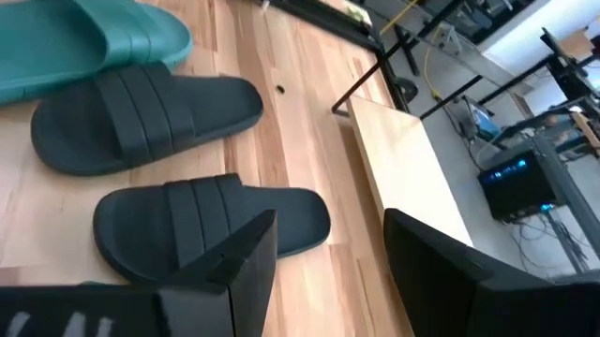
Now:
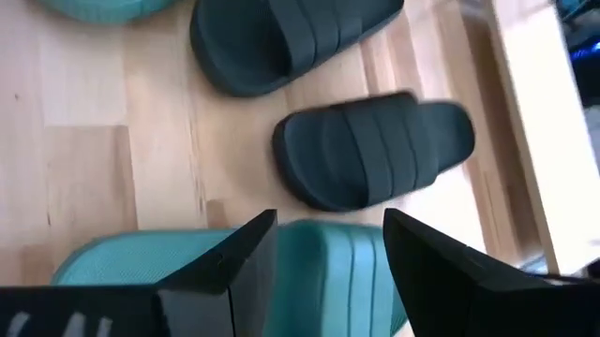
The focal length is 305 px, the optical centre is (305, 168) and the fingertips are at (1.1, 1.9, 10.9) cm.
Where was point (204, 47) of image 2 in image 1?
[36, 132]
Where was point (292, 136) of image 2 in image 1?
[112, 207]
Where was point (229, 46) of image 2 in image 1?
[67, 133]
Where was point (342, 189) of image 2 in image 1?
[164, 259]
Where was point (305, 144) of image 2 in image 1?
[125, 215]
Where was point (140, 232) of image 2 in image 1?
out of view
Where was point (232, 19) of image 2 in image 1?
[78, 114]
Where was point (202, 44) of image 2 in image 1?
[35, 130]
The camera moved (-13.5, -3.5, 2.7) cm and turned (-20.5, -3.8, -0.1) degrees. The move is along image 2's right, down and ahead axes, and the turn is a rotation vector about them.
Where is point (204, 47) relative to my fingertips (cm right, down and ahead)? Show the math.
Match in image 1: (36, 132)
Lens distortion: small
Corrected for the turn = (36, 132) rotated by (20.5, 3.8, 0.1) degrees = (43, 16)
Disparity in x = 43 - 204 = -161 px
Pixels from centre = 43 - 305 = -262 px
Depth = (focal length * move right - pixels from centre * move ahead) / disparity = (305 * (-13.5) - (-262) * 2.7) / (-161) = (-4117.5 - (-707.4)) / (-161) = -3410.1 / (-161) = 21.2 cm
Right of the camera = (x - centre x) * depth / focal length = (204 - 305) * 21.2 / 305 = -7.0 cm
Down from the camera = (y - centre y) * depth / focal length = (47 - 168) * 21.2 / 305 = -8.4 cm
Offset = (right, down, depth) - fingertips = (-7.0, -8.4, 21.2) - (1.1, 1.9, 10.9) = (-8.1, -10.3, 10.3) cm
If I closed now, would that point be between the fingertips? no
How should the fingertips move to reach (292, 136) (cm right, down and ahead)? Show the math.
Match in image 1: (112, 207)
Lens distortion: small
Corrected for the turn = (112, 207) rotated by (20.5, 3.8, 0.1) degrees = (136, 97)
Disparity in x = 136 - 292 = -156 px
Pixels from centre = 136 - 305 = -169 px
Depth = (focal length * move right - pixels from centre * move ahead) / disparity = (305 * (-13.5) - (-169) * 2.7) / (-156) = (-4117.5 - (-456.3)) / (-156) = -3661.2 / (-156) = 23.5 cm
Right of the camera = (x - centre x) * depth / focal length = (292 - 305) * 23.5 / 305 = -1.0 cm
Down from the camera = (y - centre y) * depth / focal length = (136 - 168) * 23.5 / 305 = -2.5 cm
Offset = (right, down, depth) - fingertips = (-1.0, -2.5, 23.5) - (1.1, 1.9, 10.9) = (-2.1, -4.4, 12.6) cm
If I closed now, would that point be between the fingertips? no
